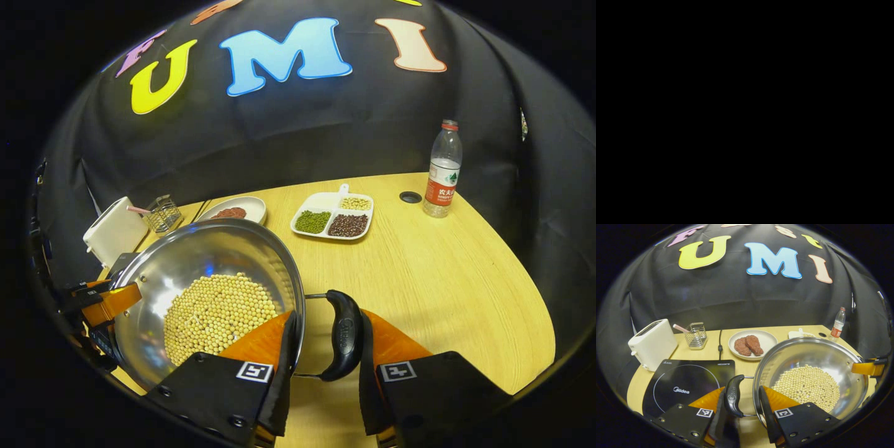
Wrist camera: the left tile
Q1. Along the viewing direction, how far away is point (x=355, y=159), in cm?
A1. It's about 54.6cm away.

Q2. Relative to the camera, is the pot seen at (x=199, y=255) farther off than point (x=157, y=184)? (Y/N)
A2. N

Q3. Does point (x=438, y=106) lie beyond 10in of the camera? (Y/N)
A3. Y

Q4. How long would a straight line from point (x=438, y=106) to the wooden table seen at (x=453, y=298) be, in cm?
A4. That's roughly 58.6cm.

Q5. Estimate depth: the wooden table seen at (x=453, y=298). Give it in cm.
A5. Its depth is about 19.8cm.

